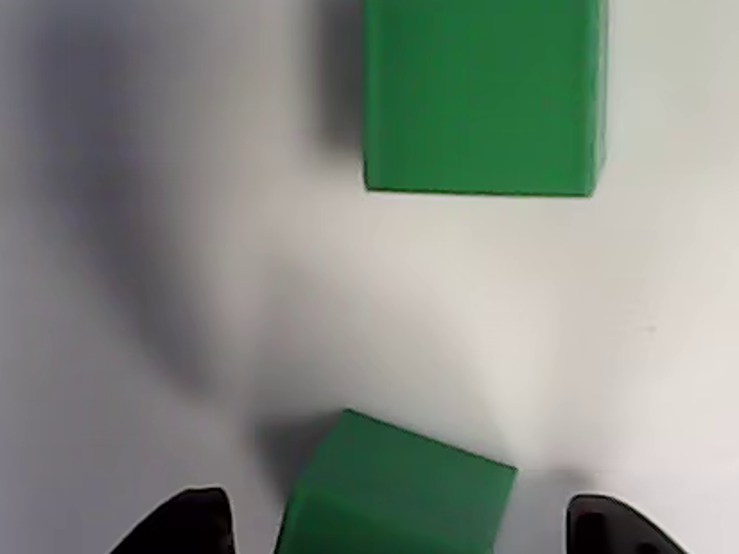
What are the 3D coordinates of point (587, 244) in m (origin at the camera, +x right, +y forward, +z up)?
(0.022, 0.098, 0.003)

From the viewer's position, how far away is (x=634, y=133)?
94 mm

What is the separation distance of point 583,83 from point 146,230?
54mm

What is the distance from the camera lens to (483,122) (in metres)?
0.080

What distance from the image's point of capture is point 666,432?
10.0cm

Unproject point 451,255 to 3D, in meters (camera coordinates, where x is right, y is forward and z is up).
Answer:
(0.008, 0.101, 0.002)

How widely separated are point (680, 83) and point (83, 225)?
0.068 m

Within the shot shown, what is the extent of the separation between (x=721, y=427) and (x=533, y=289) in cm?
2.5

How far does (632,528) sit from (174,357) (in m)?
0.054

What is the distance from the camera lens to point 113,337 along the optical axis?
112 millimetres

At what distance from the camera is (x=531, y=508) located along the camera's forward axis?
0.345ft

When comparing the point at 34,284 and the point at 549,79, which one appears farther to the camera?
the point at 34,284

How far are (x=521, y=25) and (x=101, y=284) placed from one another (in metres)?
0.059

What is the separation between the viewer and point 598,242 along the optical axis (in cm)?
9.7

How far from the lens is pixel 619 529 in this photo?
8.9cm

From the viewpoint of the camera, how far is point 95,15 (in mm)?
105

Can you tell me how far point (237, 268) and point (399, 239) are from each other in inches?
0.72

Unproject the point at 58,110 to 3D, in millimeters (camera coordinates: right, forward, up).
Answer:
(-37, 109, 20)

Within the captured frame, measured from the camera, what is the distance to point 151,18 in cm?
10.4
